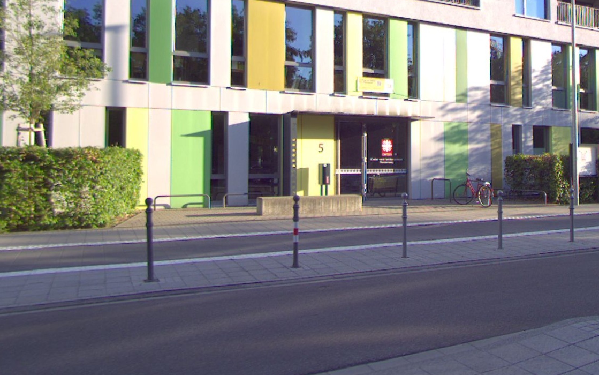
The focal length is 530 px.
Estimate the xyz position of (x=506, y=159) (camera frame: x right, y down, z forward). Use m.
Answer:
(8.15, -1.01, 19.90)

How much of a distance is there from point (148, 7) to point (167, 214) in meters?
6.46

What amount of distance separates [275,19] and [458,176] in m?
9.26

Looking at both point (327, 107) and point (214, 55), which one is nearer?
point (214, 55)

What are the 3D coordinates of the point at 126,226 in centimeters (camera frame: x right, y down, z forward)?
(-360, 77, 1196)

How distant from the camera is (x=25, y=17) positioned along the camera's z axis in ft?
43.6

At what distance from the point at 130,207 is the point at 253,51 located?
6044 mm

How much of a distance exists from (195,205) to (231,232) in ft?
18.4

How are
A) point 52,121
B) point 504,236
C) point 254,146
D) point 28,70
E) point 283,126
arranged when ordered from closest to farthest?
point 504,236 < point 28,70 < point 52,121 < point 283,126 < point 254,146

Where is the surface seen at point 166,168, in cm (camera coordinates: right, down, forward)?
(-398, -59, 1691)

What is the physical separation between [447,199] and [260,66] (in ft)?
25.4

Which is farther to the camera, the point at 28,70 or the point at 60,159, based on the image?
the point at 28,70

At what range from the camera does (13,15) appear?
15365 millimetres

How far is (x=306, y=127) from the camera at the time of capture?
18.4 meters

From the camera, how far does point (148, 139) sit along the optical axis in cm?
1668

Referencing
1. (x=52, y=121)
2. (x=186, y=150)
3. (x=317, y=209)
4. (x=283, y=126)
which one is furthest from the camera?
(x=283, y=126)

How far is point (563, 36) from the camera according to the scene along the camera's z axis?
2229cm

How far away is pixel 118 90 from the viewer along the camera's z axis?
1633cm

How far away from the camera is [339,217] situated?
43.3ft

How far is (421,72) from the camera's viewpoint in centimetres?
1993

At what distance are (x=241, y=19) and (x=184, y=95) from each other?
3.12m

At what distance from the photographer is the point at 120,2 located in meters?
16.2

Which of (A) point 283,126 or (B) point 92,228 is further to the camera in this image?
(A) point 283,126
